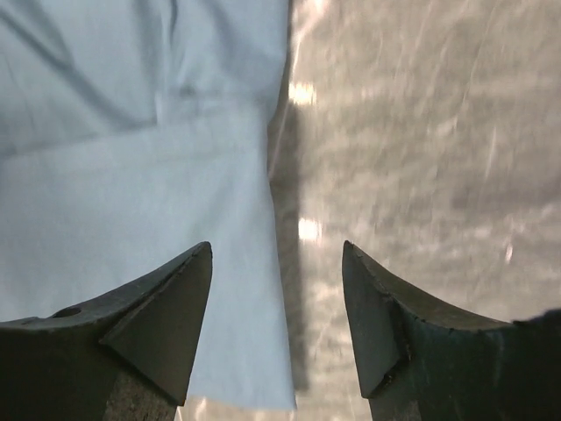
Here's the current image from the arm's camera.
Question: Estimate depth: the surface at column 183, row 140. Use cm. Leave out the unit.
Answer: 24.4

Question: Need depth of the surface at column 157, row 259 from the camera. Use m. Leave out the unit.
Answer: 0.279

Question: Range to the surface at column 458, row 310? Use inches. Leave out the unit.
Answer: 3.1

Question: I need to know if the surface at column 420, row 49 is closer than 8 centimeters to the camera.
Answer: No

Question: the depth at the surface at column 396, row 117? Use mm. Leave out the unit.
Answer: 202

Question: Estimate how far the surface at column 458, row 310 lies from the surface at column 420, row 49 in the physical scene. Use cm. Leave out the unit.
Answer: 16.1

